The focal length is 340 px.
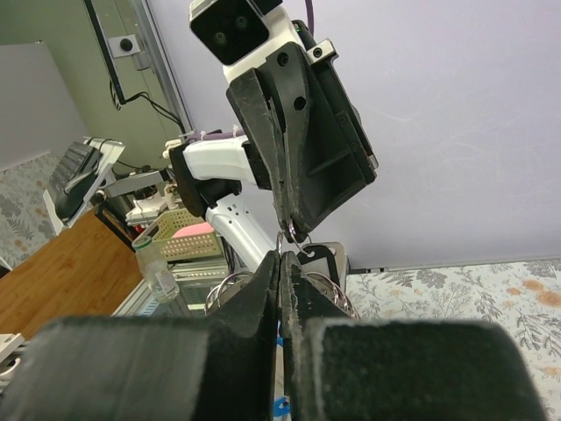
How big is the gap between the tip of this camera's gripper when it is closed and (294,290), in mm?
52

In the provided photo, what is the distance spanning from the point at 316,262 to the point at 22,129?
2489 mm

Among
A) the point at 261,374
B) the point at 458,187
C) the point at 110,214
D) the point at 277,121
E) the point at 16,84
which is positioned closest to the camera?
the point at 261,374

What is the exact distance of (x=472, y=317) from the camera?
0.593m

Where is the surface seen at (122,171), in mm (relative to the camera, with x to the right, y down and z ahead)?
(-382, -102, 808)

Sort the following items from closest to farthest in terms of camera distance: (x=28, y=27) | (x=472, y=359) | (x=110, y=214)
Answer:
(x=472, y=359)
(x=110, y=214)
(x=28, y=27)

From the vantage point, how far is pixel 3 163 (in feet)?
6.163

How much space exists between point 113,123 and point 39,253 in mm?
1064

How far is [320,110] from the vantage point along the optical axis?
0.216m

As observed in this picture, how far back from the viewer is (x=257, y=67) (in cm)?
23.3

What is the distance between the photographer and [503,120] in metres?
0.636

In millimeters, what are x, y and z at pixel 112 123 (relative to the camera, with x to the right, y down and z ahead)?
(-1232, -657, 2454)

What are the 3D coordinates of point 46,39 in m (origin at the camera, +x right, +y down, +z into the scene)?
(-1.565, -1.154, 2.242)

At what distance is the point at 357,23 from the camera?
2.010 feet

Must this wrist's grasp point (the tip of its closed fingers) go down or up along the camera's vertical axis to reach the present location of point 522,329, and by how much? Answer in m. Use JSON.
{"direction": "down", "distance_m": 0.167}

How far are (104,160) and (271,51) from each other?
543 mm

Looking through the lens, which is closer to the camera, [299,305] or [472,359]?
[472,359]

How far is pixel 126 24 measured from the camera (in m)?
2.122

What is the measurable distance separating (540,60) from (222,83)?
580mm

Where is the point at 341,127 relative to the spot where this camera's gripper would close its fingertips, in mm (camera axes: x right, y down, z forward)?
(38, -74, 69)

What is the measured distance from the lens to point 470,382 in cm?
3.0

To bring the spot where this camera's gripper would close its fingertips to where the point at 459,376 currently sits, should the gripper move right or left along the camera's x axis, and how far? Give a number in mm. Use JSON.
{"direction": "right", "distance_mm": 17}

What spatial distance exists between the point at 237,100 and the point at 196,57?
0.550 m

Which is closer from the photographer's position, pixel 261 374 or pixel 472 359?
pixel 472 359

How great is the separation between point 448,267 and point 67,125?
2539 mm

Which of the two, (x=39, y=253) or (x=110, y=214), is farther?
(x=39, y=253)

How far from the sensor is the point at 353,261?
33.75 inches
